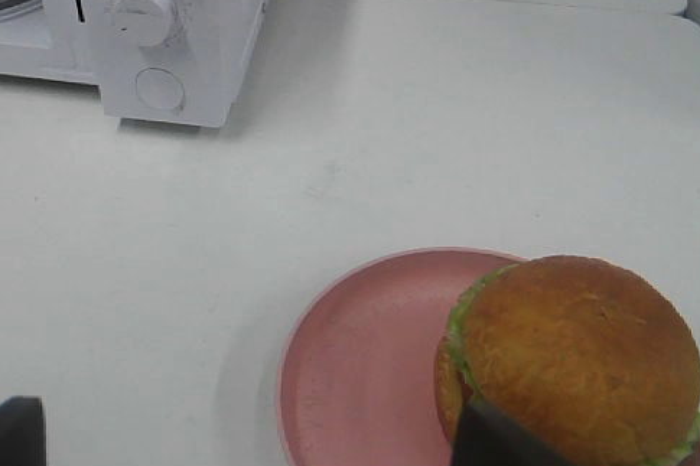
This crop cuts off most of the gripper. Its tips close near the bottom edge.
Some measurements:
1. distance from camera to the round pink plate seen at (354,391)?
38.7 centimetres
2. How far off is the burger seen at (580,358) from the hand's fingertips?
20.3 centimetres
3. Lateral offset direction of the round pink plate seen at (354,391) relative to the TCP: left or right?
Right
